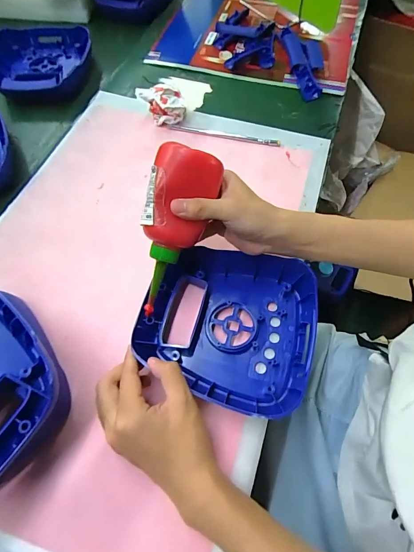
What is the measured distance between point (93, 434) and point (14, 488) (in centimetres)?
7.7

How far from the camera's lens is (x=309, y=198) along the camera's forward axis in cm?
45.3

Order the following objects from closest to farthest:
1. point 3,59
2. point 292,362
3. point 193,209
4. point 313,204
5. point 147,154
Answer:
point 193,209 → point 292,362 → point 313,204 → point 147,154 → point 3,59

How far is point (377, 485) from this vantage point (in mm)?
383

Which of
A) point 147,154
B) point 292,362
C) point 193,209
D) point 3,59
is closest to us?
point 193,209

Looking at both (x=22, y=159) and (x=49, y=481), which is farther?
(x=22, y=159)

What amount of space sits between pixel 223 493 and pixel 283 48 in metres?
0.713

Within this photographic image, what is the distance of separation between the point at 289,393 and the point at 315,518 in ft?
0.579

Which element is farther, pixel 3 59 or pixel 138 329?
pixel 3 59

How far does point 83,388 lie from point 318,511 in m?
0.304

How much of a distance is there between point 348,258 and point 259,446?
218 millimetres

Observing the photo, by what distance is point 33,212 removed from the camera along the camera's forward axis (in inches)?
17.31

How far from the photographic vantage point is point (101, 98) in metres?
0.553

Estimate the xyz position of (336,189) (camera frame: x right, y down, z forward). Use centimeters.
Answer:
(40.4, -27.0, 99.0)

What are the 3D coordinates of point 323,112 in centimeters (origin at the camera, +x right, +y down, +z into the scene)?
(20.2, -28.4, 55.0)

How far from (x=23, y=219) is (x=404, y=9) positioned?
1571mm

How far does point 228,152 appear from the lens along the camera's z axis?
1.660 ft

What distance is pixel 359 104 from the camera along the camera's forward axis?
917 millimetres

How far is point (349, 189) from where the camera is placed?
1.080 m

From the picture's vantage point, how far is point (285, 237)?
343mm

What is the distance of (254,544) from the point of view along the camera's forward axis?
25.1cm

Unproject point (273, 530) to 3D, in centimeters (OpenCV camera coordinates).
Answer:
(5.4, 20.4, 26.8)

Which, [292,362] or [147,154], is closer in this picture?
[292,362]
